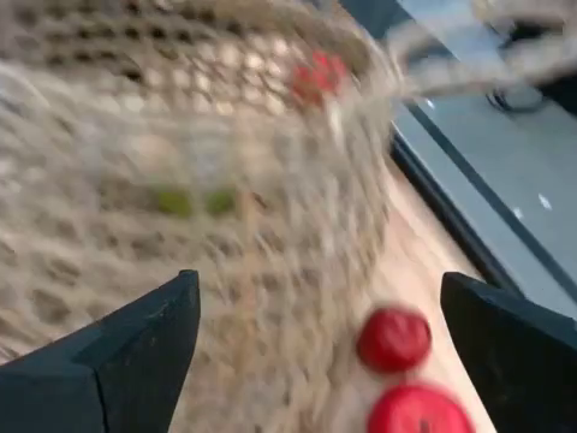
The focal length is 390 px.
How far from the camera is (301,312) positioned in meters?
0.22

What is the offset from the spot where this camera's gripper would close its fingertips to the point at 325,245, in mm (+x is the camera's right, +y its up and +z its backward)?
(9, 3, -101)

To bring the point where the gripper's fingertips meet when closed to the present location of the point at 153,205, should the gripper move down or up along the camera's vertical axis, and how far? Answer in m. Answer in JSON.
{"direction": "up", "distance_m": 0.024}

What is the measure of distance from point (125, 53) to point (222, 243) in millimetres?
286

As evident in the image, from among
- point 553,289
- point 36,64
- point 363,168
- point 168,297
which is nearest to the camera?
point 168,297

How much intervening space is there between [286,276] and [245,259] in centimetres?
2.6

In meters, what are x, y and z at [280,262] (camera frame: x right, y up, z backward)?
(-0.004, -0.023, -0.197)

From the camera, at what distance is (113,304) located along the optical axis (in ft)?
0.59

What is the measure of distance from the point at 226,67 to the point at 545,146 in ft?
6.70

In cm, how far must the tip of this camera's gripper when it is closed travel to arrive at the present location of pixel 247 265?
8.5

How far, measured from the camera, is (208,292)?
18.6 cm

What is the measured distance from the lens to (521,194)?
1701 millimetres

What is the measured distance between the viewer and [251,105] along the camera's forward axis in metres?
0.41

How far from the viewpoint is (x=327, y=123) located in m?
0.18

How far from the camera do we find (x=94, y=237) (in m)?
0.17

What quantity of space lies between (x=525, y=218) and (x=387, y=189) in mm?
1438

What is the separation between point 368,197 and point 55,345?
0.19 m

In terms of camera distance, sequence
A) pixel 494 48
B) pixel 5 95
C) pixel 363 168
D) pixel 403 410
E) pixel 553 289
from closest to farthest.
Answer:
pixel 5 95 < pixel 363 168 < pixel 403 410 < pixel 553 289 < pixel 494 48

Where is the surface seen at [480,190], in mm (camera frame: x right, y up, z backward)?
(832, 112, -1680)

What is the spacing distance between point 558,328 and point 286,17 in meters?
0.33

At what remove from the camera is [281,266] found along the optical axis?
0.651 ft

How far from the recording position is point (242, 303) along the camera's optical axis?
0.20m

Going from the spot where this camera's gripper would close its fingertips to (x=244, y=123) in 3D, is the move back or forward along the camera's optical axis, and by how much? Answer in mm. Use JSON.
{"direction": "forward", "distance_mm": 60}

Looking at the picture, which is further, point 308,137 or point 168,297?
point 308,137

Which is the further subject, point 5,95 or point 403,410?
point 403,410

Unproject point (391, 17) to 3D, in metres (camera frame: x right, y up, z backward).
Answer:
(0.667, 1.289, -2.517)

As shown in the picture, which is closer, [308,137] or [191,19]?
[308,137]
